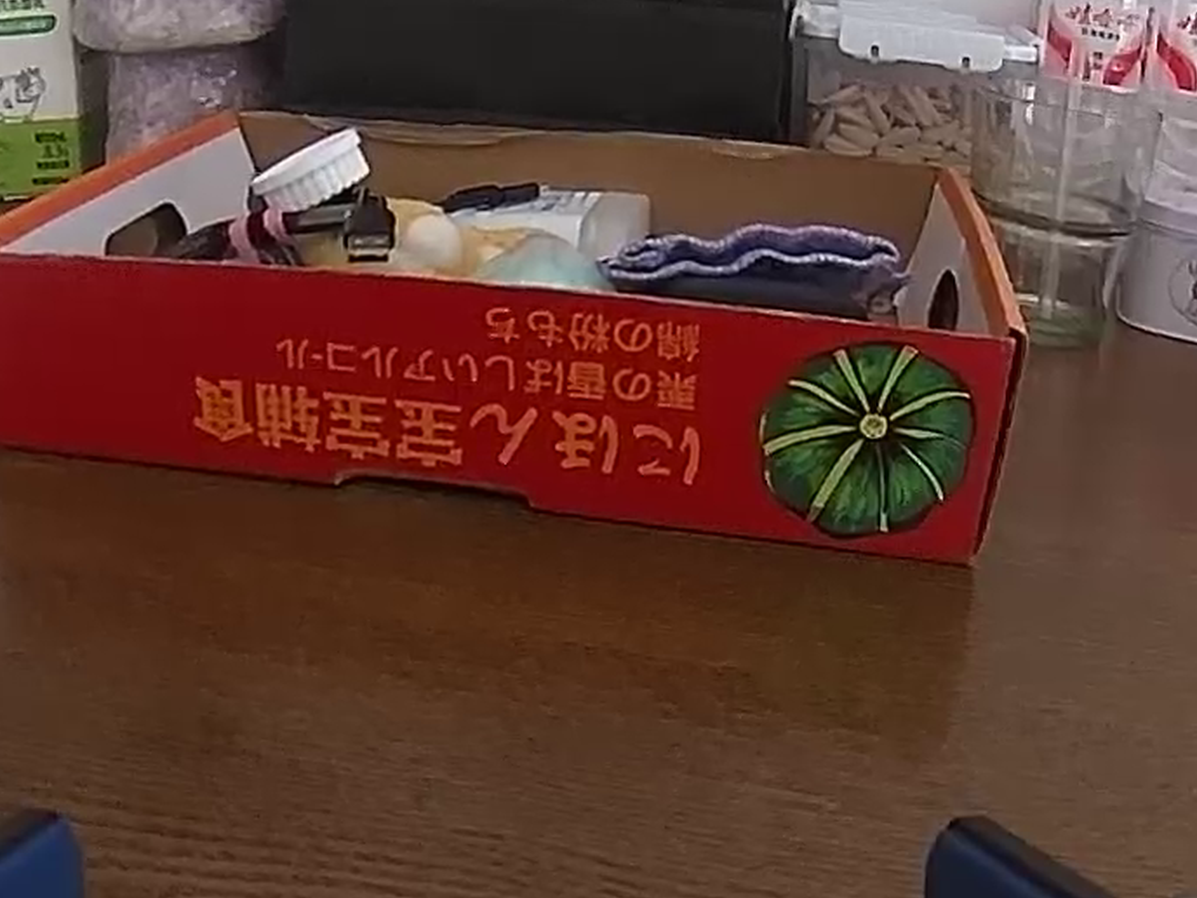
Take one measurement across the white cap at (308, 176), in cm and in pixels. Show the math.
Actual span ≈ 3.9 cm
Edge pixels: (260, 201), (365, 149)
Span in the image = √((365 − 260)² + (201 − 149)²) = 117 px
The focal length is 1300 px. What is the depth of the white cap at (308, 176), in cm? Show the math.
Depth = focal length × actual span / span in the image = 1300 × 3.9 / 117 = 43.3 cm
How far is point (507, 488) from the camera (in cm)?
37.6
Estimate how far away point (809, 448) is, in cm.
34.8
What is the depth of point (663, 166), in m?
0.539
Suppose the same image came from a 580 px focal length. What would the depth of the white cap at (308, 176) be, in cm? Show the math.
Depth = focal length × actual span / span in the image = 580 × 3.9 / 117 = 19.3 cm
